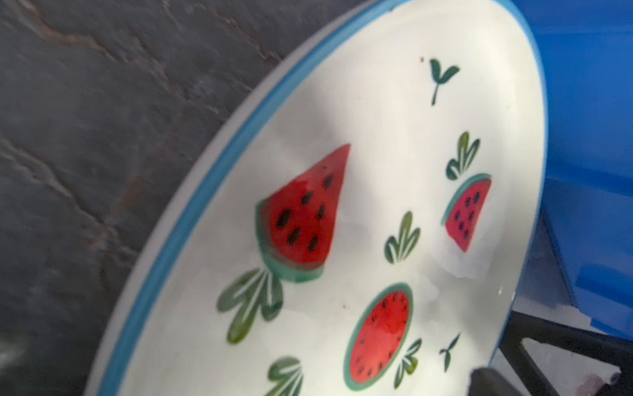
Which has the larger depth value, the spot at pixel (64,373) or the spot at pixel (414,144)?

the spot at pixel (414,144)

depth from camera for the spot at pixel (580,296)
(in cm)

38.2 centimeters

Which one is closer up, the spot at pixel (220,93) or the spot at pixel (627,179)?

the spot at pixel (220,93)

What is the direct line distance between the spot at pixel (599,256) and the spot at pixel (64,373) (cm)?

33.1 centimeters

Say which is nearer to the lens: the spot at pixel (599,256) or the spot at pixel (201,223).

the spot at pixel (201,223)

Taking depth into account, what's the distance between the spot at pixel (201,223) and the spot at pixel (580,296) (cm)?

40.1 centimeters

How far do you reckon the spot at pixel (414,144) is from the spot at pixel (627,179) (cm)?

14.6 centimeters

